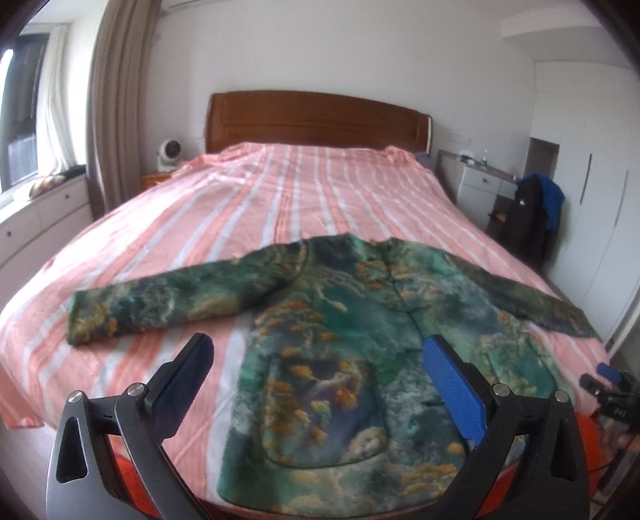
Relative to the camera, the jacket located at (359, 341) sits at a depth of 35.2 cm.
The z-distance from the camera to the point at (166, 130) is 170.1 cm.
The distance between the lens and the point at (242, 275) is 43.9 cm.
Of the point at (484, 315) and the point at (154, 400), the one with the larger depth is the point at (484, 315).
distance from the point at (484, 315) to the point at (166, 130) is roughly 246.4 cm
